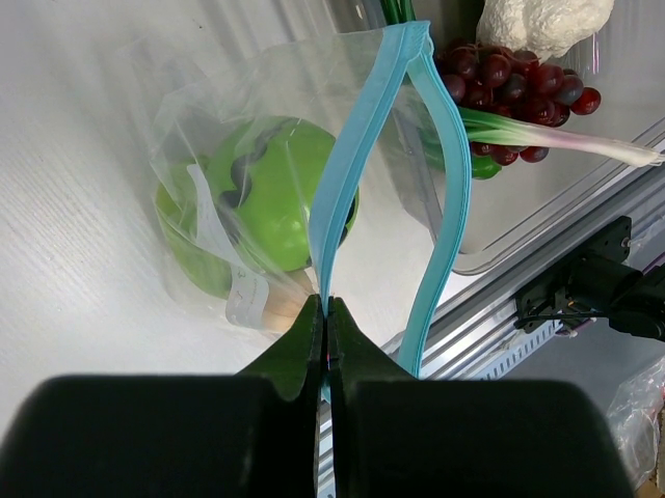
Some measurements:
The actual distance between the spot at pixel [570, 82] and the spot at pixel [34, 361] is close to 41.4 cm.
The distance of the spot at pixel [123, 293] from the spot at pixel [505, 391] is about 29.5 cm.
From the viewpoint of this photo, the spot at pixel [505, 391] is 3.2 cm away.
Of the spot at pixel [123, 293] and the spot at pixel [579, 310], the one with the larger depth is the spot at pixel [579, 310].
The spot at pixel [570, 82] sits 28.0 cm from the camera.
Judging by eye, the spot at pixel [577, 308] is 51.2 cm from the camera.
The scene depth at the spot at pixel [34, 361] is 26.9 cm.
The estimated distance from the spot at pixel [577, 308] to the spot at pixel [503, 252] is 15.8 cm.
